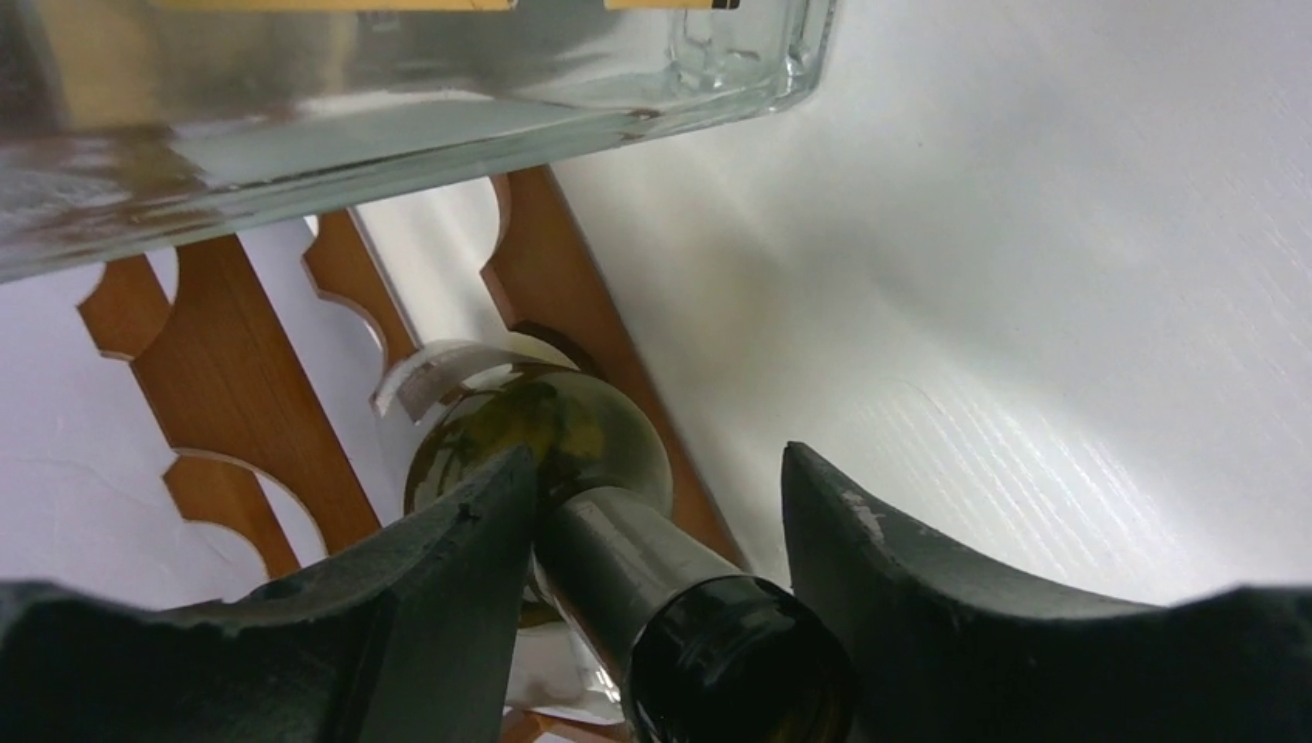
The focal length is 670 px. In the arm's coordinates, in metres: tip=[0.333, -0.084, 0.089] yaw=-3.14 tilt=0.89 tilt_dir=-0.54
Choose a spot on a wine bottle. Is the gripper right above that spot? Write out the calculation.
Wine bottle: at (721, 657)
Going straight down, the gripper lands at: (849, 354)
Error right in the image ≈ 0.056 m (measured in the arm's xy plane; from this camera angle, the point appears left of the landing spot)
Error up in the image ≈ 0.016 m (measured in the arm's xy plane; from this camera angle, the point appears below the landing spot)
Image right, in the arm's axes = (cos(yaw), sin(yaw)) = (cos(-3.14), sin(-3.14)) = (-1.000, -0.002)
Image up, in the arm's axes = (-sin(yaw), cos(yaw)) = (0.002, -1.000)
Move = error right × image right + error up × image up = 0.056 × (-1.000, -0.002) + 0.016 × (0.002, -1.000) = (-0.056, -0.016) m
New position = tip + move = (0.333, -0.084) + (-0.056, -0.016) = (0.277, -0.100) m
Distance to move = √((-0.056)² + (-0.016)²) = 0.058 m
Lined up (within 0.02 m)? 0.058 ≥ 0.02, so no
